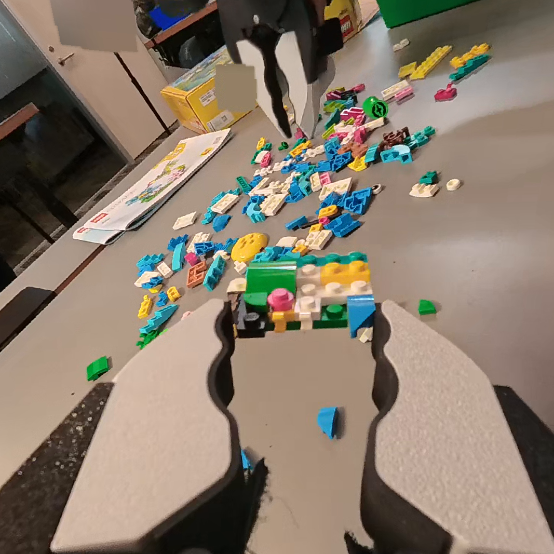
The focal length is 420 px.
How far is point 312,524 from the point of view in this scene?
148mm

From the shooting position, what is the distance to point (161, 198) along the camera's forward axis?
1.678 feet

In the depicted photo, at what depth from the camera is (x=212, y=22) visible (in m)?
2.482

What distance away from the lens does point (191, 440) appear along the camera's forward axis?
7.6 centimetres

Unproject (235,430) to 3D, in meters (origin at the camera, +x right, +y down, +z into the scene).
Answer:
(-0.008, 0.030, 0.078)

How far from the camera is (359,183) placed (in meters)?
0.327

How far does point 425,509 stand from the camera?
0.061 m

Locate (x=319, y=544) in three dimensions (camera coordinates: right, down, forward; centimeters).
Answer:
(1.5, 9.9, 14.2)

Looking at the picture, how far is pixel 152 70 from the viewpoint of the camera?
171.11 inches

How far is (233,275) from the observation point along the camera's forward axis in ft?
1.049

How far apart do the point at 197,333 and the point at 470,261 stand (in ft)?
0.518

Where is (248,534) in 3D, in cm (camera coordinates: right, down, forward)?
(-1.1, 10.5, 15.7)

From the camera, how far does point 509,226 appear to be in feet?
0.706
